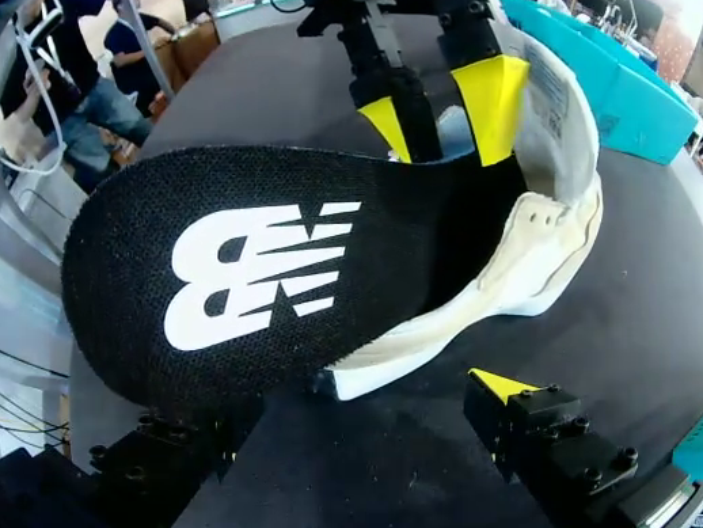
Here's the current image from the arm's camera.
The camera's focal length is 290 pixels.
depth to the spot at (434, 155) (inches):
4.6
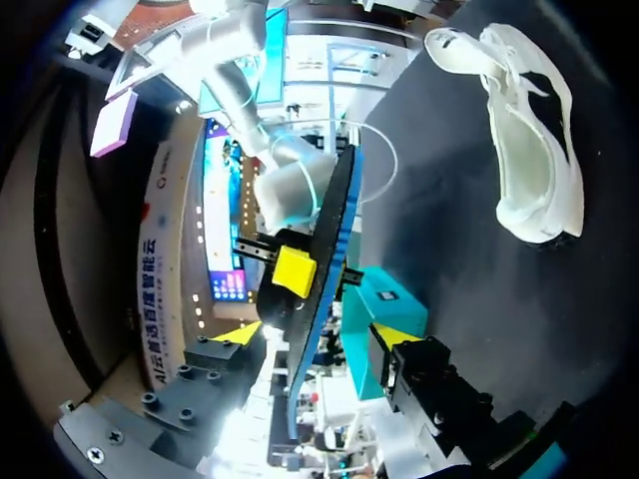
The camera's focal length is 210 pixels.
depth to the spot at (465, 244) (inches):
12.4
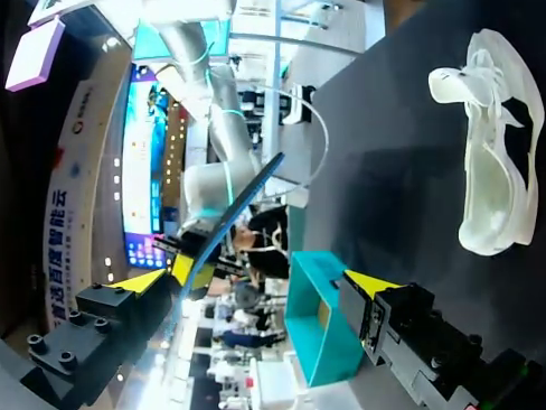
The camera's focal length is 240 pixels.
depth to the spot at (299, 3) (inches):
83.2
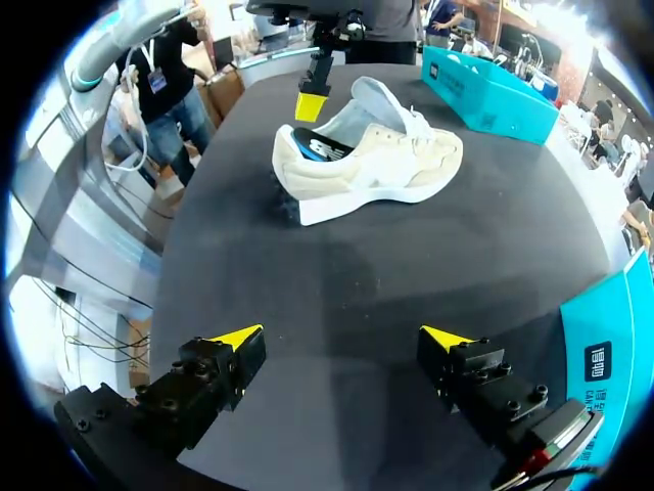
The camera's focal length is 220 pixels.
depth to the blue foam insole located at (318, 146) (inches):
8.9
